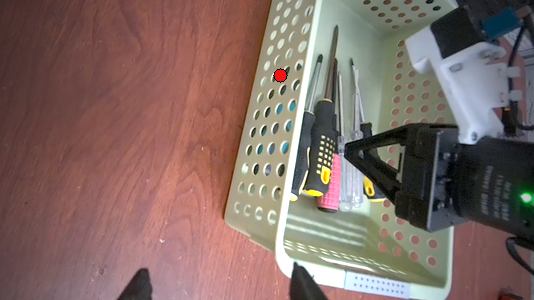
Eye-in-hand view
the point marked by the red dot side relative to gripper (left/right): Right
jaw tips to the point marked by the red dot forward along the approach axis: 157 millimetres
